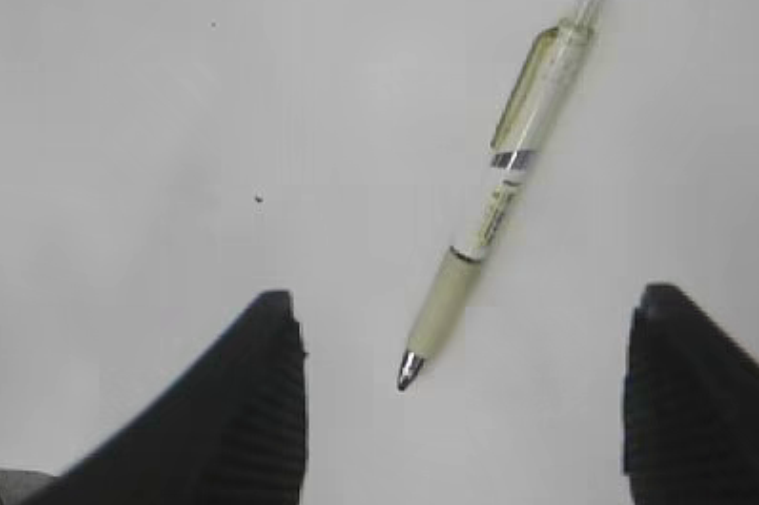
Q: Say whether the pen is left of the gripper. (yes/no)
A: no
